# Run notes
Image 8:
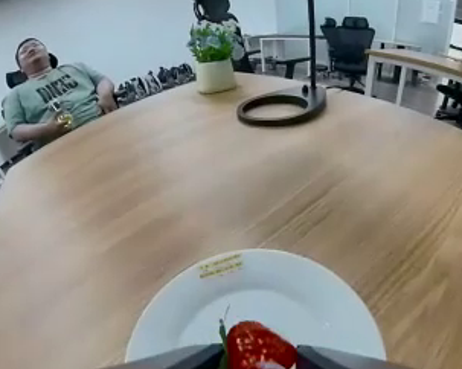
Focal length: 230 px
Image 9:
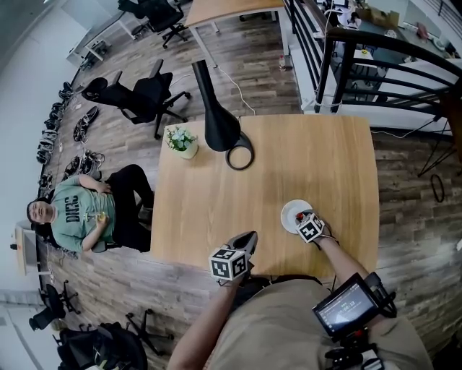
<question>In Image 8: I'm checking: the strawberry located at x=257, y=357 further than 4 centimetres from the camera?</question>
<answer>yes</answer>
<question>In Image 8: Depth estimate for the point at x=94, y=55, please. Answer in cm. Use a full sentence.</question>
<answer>The point at x=94, y=55 is at a depth of 406.7 centimetres.</answer>
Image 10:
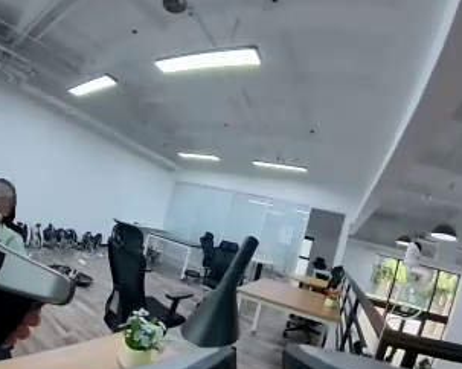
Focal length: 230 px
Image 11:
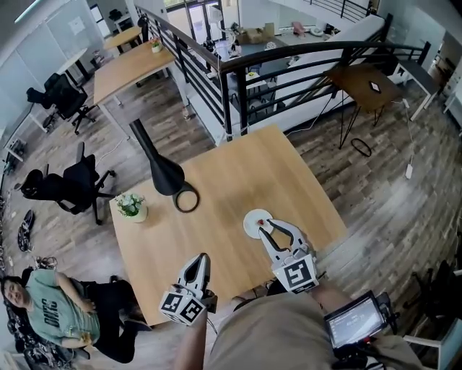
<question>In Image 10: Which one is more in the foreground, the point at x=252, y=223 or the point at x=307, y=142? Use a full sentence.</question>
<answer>In the depth comparison of the point at x=252, y=223 and the point at x=307, y=142, the closer one is the point at x=307, y=142.</answer>
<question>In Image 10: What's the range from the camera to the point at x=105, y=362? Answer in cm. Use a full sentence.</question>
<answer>The point at x=105, y=362 is at a depth of 57.6 centimetres.</answer>
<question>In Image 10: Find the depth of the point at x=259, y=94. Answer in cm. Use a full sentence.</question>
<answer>Relative to the camera, the point at x=259, y=94 sits at a depth of 395.7 centimetres.</answer>
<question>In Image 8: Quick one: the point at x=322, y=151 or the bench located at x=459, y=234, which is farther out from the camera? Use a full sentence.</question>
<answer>Comparing the bench located at x=459, y=234 with the point at x=322, y=151, the object at greater depth is the point at x=322, y=151.</answer>
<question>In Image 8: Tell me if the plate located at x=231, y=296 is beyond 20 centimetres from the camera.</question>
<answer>no</answer>
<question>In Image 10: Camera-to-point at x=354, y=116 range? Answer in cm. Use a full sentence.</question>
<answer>The z-distance from the camera to the point at x=354, y=116 is 356.1 centimetres.</answer>
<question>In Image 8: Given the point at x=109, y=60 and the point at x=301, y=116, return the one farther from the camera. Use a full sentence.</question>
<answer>Depth comparison of the point at x=109, y=60 and the point at x=301, y=116: the farther is the point at x=109, y=60.</answer>
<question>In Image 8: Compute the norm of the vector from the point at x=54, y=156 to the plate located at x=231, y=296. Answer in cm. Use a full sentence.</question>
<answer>The 3D distance between the point at x=54, y=156 and the plate located at x=231, y=296 comes to 56.4 centimetres.</answer>
